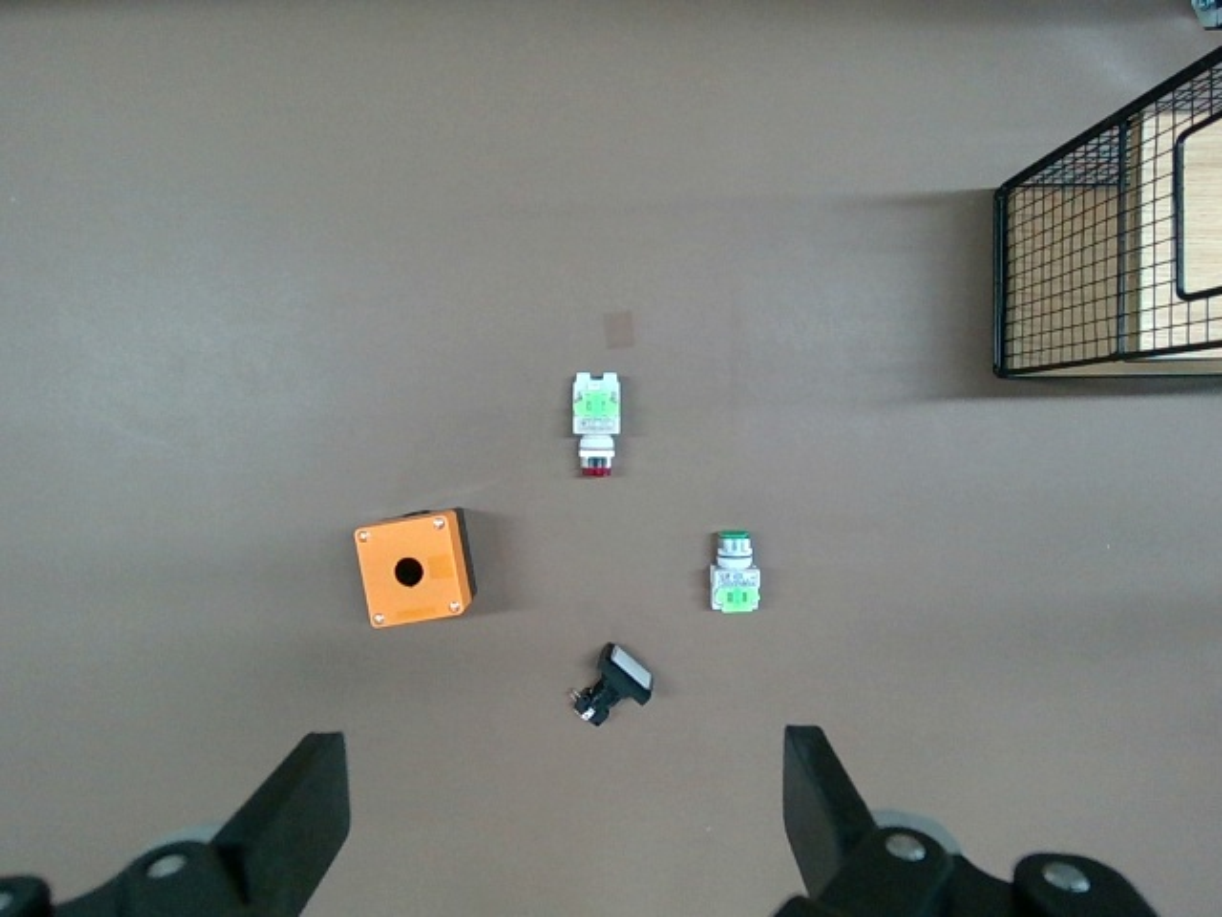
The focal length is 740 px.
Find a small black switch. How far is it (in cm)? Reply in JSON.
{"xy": [617, 682], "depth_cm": 59.5}
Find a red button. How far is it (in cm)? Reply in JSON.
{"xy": [598, 415], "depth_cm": 59.0}
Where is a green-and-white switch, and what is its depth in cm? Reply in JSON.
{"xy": [736, 574], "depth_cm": 59.7}
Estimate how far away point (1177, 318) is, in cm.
45.5
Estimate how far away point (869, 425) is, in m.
0.62
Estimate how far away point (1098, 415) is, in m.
0.62
